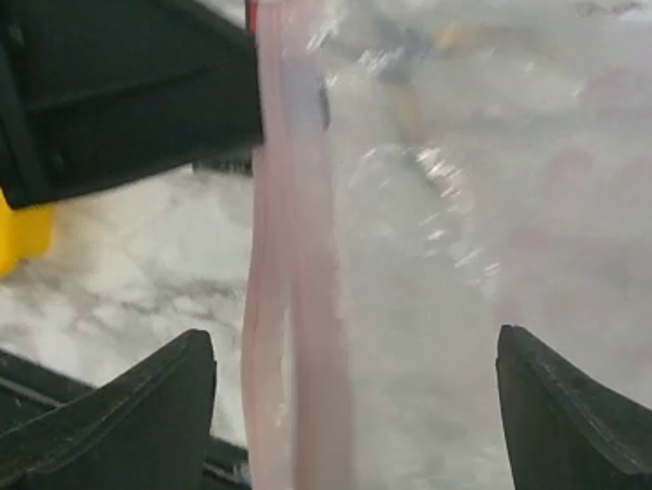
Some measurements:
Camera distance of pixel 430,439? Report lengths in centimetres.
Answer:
45.3 cm
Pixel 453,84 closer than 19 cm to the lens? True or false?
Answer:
False
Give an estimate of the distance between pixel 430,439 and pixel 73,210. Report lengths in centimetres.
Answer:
30.6 cm
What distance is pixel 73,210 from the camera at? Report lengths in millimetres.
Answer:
528 mm
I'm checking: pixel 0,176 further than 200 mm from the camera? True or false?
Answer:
False
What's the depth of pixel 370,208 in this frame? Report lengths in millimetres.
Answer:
462 mm
